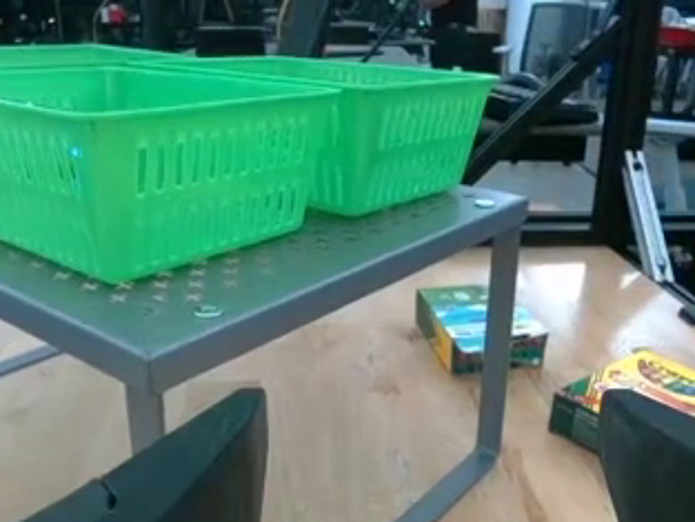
1. please estimate depth for point (631, 407)
9.6 cm.
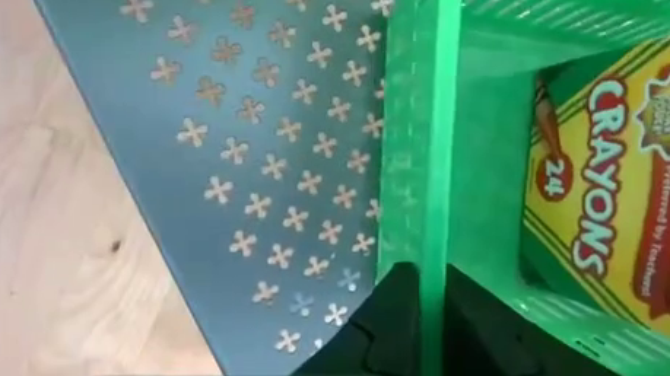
2. please estimate depth for point (153, 265)
26.7 cm.
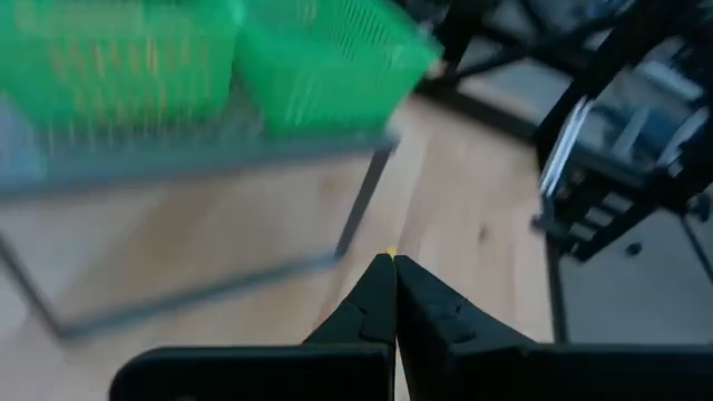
3. please estimate depth for point (21, 221)
29.4 cm.
